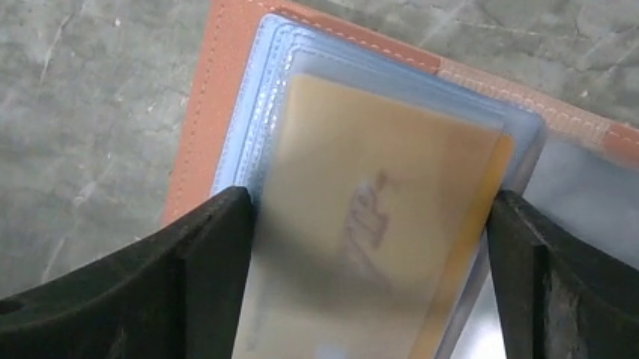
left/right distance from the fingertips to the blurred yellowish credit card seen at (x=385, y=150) right: 0.1 cm
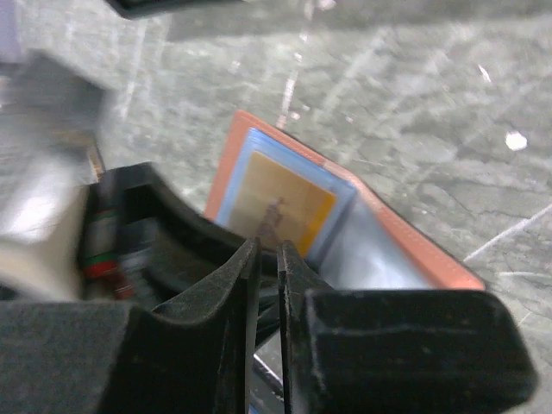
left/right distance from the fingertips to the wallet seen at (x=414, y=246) right: 7.0 cm
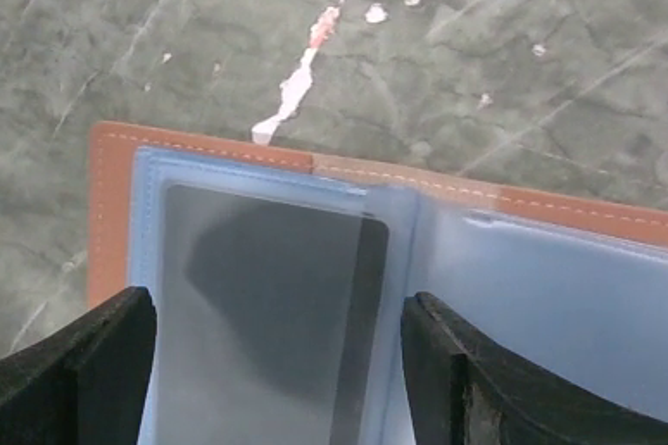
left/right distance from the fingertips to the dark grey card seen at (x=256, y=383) left: 0.9 cm
